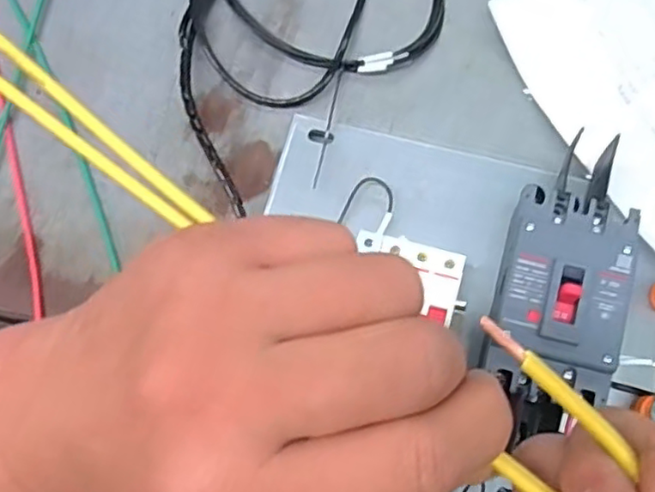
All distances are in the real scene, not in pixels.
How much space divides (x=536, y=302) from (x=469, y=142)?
0.553ft

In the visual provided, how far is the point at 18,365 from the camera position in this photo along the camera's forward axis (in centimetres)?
19.4

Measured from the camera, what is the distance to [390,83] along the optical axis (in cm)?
50.6

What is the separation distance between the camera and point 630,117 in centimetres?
47.6

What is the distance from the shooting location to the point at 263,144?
506 millimetres

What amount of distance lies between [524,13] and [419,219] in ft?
0.637

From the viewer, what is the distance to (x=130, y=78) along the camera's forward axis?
536 millimetres

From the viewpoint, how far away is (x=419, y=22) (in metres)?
0.523

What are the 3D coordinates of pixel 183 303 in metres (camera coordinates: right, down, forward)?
(-0.032, 0.014, 0.149)

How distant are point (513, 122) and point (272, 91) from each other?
19.0 centimetres

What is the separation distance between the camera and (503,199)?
45.1 cm

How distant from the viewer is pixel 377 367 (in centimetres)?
13.9

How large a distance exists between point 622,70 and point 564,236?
195 mm

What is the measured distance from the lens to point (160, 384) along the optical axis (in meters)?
0.140

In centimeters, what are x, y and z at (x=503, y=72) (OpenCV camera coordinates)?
(14.2, -13.5, 49.8)

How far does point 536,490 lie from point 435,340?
0.056 m

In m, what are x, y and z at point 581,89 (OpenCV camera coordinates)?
(0.202, -0.121, 0.486)

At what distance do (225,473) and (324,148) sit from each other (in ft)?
1.192
